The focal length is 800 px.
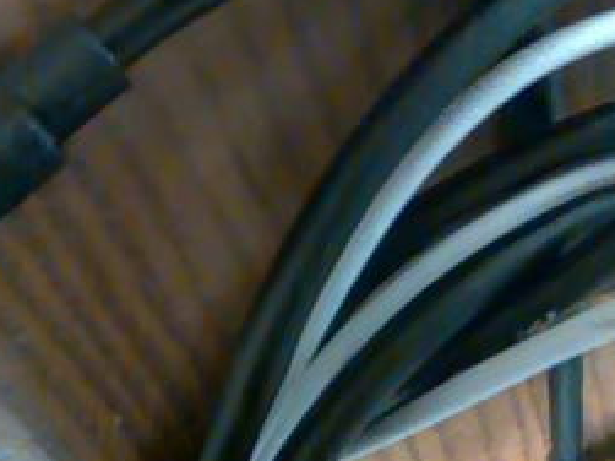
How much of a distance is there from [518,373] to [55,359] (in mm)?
47

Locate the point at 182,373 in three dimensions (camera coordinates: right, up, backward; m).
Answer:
(-0.014, -0.015, -0.085)

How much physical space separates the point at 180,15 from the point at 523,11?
0.034 m

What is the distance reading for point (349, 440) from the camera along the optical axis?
8.2 cm

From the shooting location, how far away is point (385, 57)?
7.6cm

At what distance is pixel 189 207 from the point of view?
0.073 m

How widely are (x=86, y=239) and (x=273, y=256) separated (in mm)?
20

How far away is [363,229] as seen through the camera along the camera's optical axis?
76mm

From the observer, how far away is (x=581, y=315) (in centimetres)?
8.2

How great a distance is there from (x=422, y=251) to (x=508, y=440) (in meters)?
0.050

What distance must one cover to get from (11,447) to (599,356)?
83 millimetres

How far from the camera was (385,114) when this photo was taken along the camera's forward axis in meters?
0.074

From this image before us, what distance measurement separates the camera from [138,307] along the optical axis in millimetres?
77

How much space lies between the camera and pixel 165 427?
0.288 ft

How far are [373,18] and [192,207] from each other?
0.93 inches

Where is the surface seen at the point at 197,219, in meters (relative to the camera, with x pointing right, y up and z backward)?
(-0.011, 0.001, -0.075)

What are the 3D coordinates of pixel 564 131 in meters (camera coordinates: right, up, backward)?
(0.026, 0.010, -0.084)

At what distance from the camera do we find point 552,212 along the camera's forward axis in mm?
82
